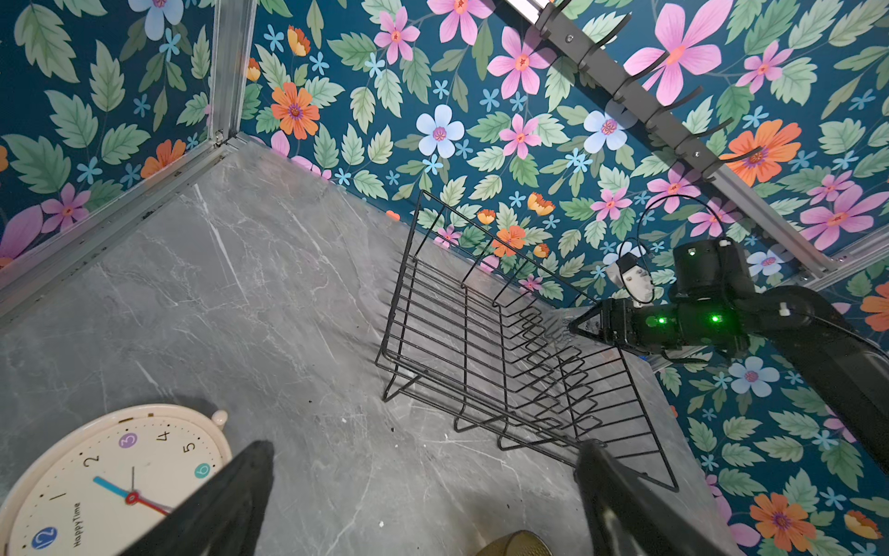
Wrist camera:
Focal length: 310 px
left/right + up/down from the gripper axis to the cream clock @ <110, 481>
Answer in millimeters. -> left 226 mm, down 132 mm
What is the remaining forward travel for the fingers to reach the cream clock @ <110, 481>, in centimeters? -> 8.0 cm
